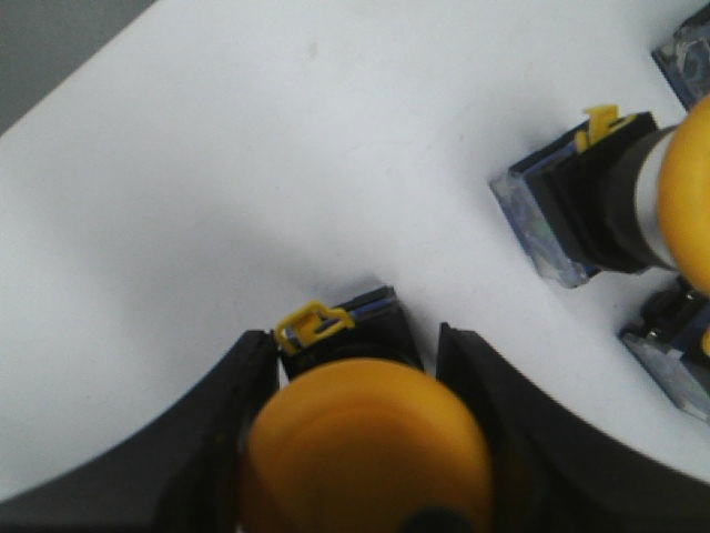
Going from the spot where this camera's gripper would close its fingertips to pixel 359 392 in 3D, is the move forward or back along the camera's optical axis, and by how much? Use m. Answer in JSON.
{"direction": "back", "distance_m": 0.032}

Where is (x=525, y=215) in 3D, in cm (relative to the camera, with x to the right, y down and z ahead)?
(4.5, -0.7, 14.6)

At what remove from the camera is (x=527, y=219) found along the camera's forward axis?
0.480 feet

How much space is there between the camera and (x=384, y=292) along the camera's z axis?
0.446 ft

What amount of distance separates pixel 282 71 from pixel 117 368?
0.09 m

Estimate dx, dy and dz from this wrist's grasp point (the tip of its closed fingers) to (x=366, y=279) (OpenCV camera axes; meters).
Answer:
(0.003, -0.023, 0.039)

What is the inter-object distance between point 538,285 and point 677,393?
1.97 inches

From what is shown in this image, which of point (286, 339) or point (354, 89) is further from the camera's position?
point (354, 89)

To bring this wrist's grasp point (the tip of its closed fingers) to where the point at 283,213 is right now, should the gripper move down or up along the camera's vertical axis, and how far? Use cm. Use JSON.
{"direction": "up", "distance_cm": 4.1}

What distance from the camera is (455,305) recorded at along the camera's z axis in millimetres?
160

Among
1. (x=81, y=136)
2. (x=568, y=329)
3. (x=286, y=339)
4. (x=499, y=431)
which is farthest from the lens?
(x=568, y=329)

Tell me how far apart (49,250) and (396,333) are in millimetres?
93

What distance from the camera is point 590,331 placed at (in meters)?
0.17

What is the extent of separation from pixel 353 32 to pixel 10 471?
149 mm

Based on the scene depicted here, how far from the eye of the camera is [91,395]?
147 millimetres

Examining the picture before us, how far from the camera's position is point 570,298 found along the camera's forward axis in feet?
0.54

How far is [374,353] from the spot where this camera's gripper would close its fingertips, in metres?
0.01

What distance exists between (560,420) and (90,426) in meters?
0.12

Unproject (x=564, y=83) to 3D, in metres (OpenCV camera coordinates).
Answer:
(0.060, -0.046, 0.160)

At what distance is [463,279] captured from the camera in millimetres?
159

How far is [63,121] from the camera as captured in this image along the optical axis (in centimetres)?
14.2

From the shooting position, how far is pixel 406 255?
15.7cm

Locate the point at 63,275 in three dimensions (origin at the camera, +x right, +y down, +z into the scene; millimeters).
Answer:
(-76, 8, 144)

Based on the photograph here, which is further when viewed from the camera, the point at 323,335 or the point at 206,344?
the point at 206,344

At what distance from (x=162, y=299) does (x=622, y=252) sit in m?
0.12

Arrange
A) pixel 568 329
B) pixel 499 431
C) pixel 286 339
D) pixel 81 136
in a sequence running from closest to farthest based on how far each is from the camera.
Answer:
pixel 499 431
pixel 286 339
pixel 81 136
pixel 568 329

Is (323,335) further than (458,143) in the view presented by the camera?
No
